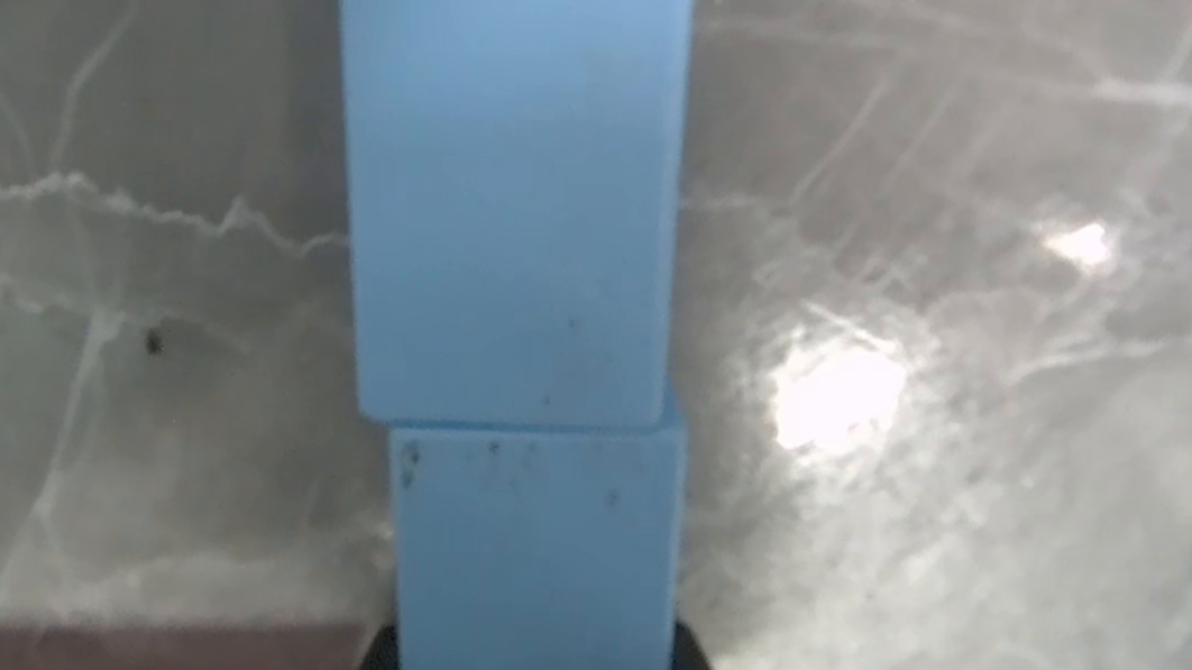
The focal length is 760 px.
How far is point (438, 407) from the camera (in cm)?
7.0
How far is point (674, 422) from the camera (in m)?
0.073
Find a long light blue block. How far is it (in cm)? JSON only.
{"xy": [533, 519], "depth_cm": 7.4}
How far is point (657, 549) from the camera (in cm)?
7.5
